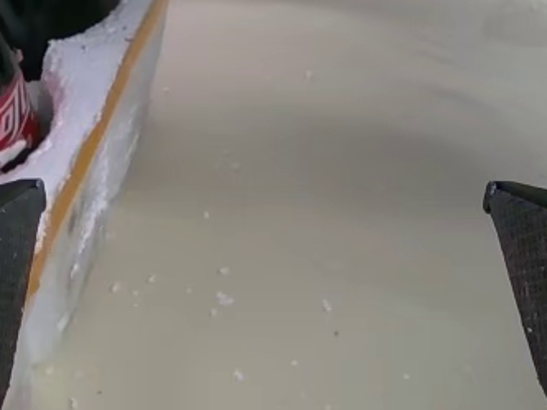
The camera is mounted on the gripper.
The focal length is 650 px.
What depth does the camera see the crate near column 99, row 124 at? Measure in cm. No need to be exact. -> 21 cm
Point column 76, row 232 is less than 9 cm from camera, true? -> no
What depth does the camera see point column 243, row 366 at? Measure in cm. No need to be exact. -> 27 cm
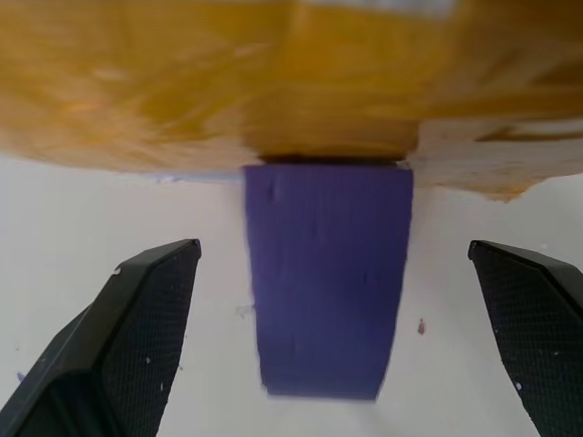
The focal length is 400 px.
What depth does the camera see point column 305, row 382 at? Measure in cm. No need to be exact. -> 9 cm
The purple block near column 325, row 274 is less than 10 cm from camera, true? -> yes
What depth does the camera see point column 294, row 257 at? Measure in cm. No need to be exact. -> 8 cm
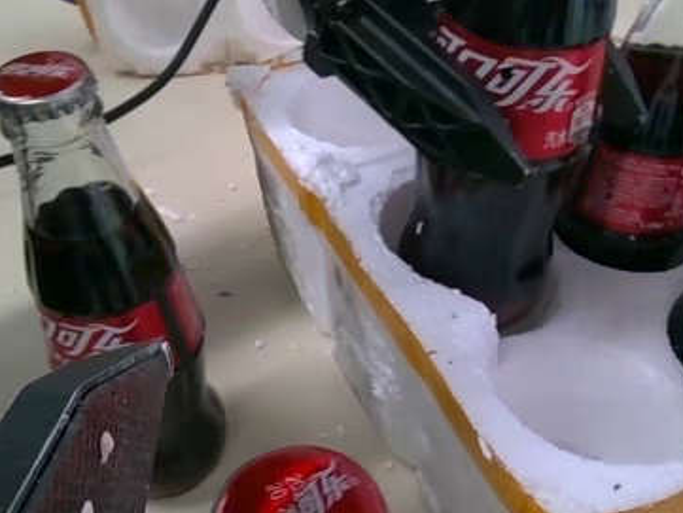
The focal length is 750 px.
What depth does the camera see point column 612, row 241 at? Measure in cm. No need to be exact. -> 30 cm
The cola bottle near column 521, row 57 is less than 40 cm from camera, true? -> yes
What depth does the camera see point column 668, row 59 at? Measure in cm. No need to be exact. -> 26 cm
